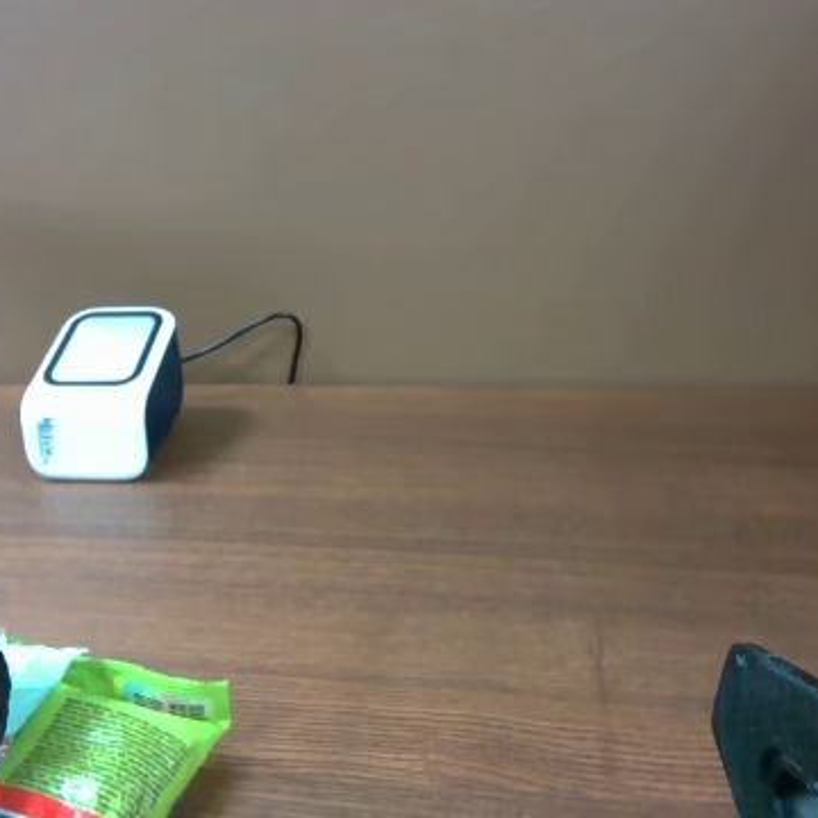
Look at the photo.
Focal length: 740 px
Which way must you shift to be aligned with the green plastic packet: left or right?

Left.

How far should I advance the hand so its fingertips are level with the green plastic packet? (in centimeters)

12.2 centimeters.

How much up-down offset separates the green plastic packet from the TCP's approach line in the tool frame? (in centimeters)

14.8 centimeters down.

